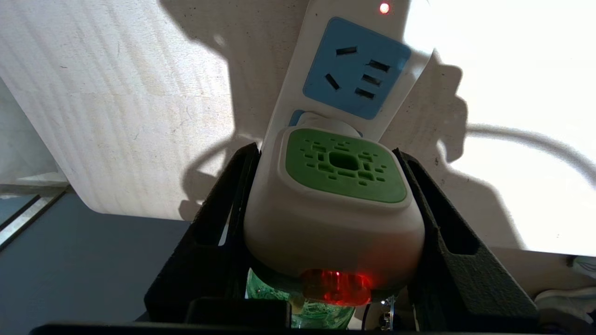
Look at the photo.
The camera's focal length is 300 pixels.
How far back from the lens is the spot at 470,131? I'd say 159 mm.
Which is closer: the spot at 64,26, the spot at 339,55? The spot at 339,55 is nearer the lens.
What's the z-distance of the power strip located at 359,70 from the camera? Its depth is about 123 mm.
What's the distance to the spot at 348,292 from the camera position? Estimated at 73 mm.
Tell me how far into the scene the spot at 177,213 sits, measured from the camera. Estimated at 250 mm.
